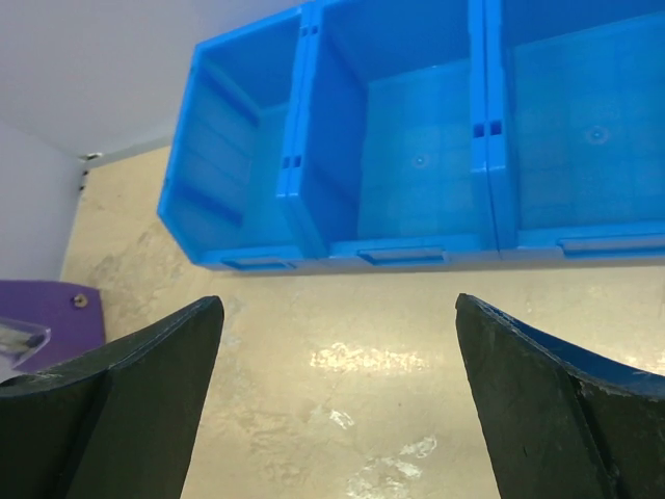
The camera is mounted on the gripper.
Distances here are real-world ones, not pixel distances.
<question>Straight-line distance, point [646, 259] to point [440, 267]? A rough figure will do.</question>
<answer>156 mm</answer>
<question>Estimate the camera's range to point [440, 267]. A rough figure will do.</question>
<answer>371 mm</answer>
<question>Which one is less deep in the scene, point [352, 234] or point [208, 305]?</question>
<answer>point [208, 305]</answer>
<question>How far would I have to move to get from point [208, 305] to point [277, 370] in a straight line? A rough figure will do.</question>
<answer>296 mm</answer>
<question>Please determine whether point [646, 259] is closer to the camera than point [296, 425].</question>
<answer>yes</answer>
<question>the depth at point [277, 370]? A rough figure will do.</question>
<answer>414 mm</answer>
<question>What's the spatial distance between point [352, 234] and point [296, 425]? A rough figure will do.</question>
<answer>191 mm</answer>
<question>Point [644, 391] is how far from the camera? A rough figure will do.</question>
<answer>62 mm</answer>
